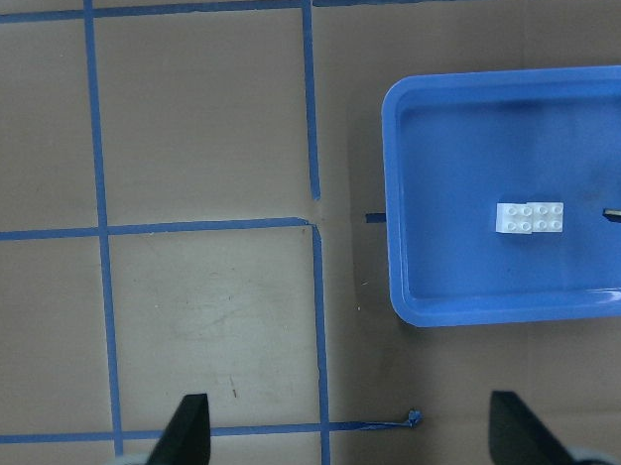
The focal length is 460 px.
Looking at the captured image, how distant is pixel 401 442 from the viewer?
53.1 cm

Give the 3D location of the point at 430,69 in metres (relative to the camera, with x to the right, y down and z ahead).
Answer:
(0.132, -0.180, 0.506)

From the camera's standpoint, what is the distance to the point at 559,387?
1.721 feet

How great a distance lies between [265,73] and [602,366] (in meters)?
0.507

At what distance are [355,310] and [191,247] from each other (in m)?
0.199

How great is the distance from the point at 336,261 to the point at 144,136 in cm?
25.6

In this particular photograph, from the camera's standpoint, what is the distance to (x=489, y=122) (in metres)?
0.507

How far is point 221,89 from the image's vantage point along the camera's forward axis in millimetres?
511

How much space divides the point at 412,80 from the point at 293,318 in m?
0.289

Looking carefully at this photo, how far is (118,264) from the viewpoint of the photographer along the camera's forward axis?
52.4cm

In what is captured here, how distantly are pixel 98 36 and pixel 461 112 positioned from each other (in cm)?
40.9

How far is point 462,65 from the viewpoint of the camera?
50.5 centimetres

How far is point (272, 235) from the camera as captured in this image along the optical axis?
20.43 inches

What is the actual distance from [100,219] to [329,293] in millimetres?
272

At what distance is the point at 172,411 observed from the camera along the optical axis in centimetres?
53.2

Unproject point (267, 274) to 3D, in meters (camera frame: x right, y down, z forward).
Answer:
(-0.049, 0.047, 0.522)

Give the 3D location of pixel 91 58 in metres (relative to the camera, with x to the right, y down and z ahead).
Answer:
(-0.242, -0.193, 0.511)

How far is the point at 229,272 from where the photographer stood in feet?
1.714
